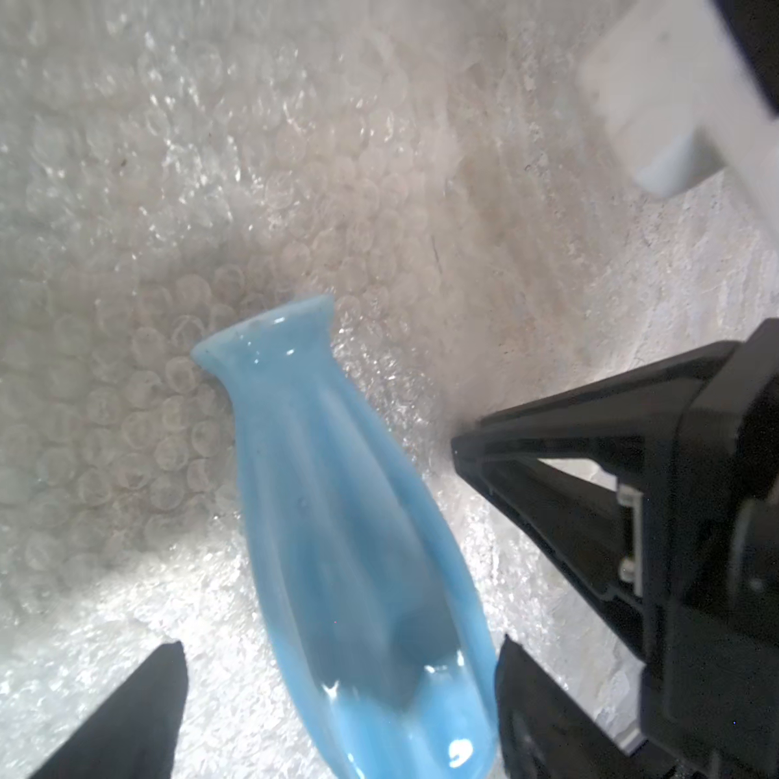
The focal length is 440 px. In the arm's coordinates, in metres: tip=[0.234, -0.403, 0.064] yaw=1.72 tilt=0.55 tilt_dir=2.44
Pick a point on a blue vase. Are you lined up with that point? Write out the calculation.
Blue vase: pixel (383, 720)
Where the gripper would land: (286, 550)
Gap right in the picture ≈ 0.012 m
Gap up in the picture ≈ -0.026 m
Picture right, in the arm's axes = (cos(yaw), sin(yaw)) = (cos(1.72), sin(1.72)) = (-0.149, 0.989)
Picture up, in the arm's axes = (-sin(yaw), cos(yaw)) = (-0.989, -0.149)
Move = gap right * picture right + gap up * picture up = 0.012 * (-0.149, 0.989) + (-0.026) * (-0.989, -0.149) = (0.024, 0.016) m
Target = tip + move = (0.234, -0.403) + (0.024, 0.016) = (0.258, -0.387) m
Distance to move = sqrt(0.024^2 + 0.016^2) = 0.029 m
Lined up (within 0.02 m)? 0.029 >= 0.02, so no
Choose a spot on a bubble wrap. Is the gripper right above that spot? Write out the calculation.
Bubble wrap: pixel (33, 185)
Where the gripper would land: (286, 550)
Gap right in the picture ≈ -0.059 m
Gap up in the picture ≈ 0.096 m
Picture right, in the arm's axes = (cos(yaw), sin(yaw)) = (cos(1.72), sin(1.72)) = (-0.149, 0.989)
Picture up, in the arm's axes = (-sin(yaw), cos(yaw)) = (-0.989, -0.149)
Move = gap right * picture right + gap up * picture up = -0.059 * (-0.149, 0.989) + 0.096 * (-0.989, -0.149) = (-0.086, -0.073) m
Target = tip + move = (0.234, -0.403) + (-0.086, -0.073) = (0.148, -0.476) m
Distance to move = sqrt((-0.086)^2 + (-0.073)^2) = 0.113 m
Lined up (within 0.02 m)? 0.113 >= 0.02, so no
